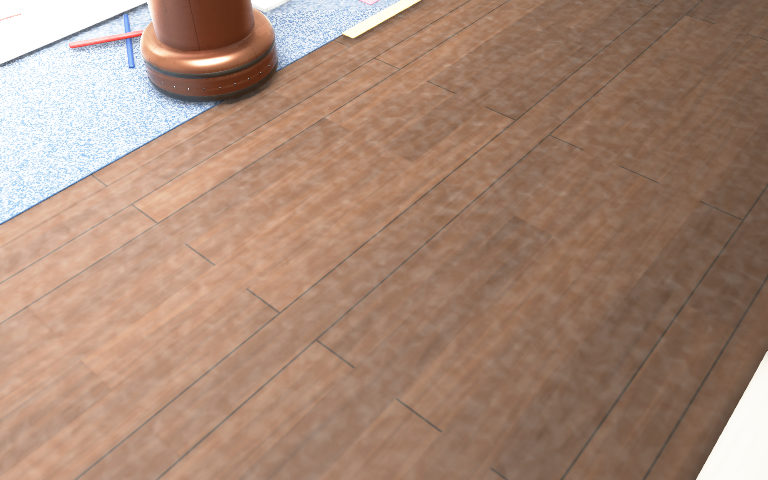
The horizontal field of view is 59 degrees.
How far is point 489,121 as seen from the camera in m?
2.516

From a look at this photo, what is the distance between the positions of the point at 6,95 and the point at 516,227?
6.659 feet

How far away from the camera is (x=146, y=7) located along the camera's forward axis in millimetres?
3165

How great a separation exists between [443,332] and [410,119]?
99.1 cm

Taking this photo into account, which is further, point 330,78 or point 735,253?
point 330,78

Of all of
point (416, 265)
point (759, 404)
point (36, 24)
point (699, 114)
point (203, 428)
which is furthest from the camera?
point (36, 24)

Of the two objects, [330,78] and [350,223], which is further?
[330,78]

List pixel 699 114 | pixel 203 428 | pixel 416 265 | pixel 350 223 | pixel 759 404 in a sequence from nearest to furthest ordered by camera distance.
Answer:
pixel 759 404, pixel 203 428, pixel 416 265, pixel 350 223, pixel 699 114

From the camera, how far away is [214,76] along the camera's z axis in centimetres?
250.5

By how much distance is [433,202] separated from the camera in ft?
7.218

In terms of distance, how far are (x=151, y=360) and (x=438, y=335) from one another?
2.485 feet

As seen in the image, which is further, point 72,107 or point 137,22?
point 137,22

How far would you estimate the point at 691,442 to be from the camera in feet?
5.236

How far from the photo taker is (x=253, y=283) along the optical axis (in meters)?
1.957

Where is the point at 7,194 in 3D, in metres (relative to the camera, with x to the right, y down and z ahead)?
(-1.238, -0.150, 2.230)

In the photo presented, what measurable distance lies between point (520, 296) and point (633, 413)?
434 mm

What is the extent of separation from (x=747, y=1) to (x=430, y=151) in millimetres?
1917

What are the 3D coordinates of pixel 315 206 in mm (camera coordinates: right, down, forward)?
(-221, -108, 2190)

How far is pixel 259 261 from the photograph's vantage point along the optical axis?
2019 millimetres

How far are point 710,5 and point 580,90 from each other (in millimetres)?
1035

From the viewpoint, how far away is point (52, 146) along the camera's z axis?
241.2cm

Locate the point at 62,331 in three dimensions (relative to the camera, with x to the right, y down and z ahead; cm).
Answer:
(-87.2, 24.8, 183.9)

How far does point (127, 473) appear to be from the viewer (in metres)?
1.550
